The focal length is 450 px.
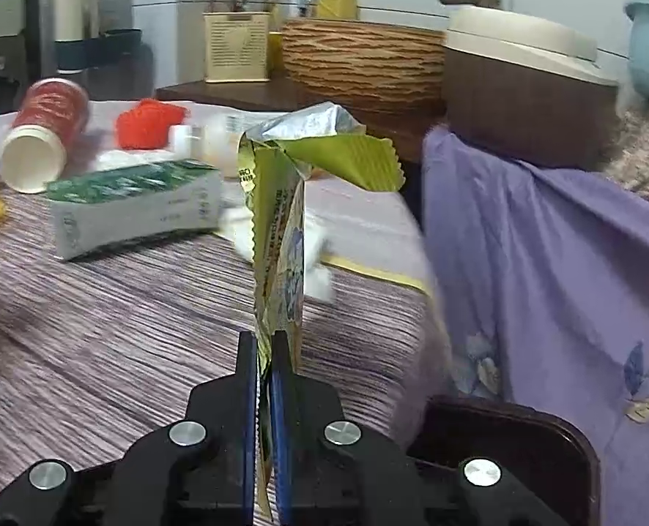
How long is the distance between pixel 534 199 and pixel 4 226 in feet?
1.832

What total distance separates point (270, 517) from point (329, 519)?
0.097 meters

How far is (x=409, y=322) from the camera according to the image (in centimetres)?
26.0

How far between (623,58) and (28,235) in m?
1.052

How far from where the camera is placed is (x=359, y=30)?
0.606 m

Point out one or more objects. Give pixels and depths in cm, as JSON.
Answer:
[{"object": "torn yellow-green foil snack bag", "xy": [282, 257], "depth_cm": 11.9}]

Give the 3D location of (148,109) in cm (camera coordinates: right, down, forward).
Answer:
(-19.3, -17.0, 45.2)

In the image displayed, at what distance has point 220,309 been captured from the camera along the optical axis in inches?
9.85

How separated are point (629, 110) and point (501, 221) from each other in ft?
1.156

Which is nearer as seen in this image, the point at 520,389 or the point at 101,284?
the point at 101,284

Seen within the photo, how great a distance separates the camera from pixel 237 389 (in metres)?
0.095

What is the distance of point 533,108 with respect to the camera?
474 millimetres

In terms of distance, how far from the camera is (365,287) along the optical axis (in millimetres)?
285

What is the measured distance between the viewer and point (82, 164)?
1.377ft

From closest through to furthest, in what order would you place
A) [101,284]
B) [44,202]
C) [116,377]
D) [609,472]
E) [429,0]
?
[116,377] → [101,284] → [44,202] → [609,472] → [429,0]

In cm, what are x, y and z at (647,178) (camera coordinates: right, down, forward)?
(39.8, -9.1, 43.9)

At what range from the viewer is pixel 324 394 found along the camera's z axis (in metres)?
0.098

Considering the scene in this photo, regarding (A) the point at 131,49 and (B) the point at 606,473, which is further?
(A) the point at 131,49
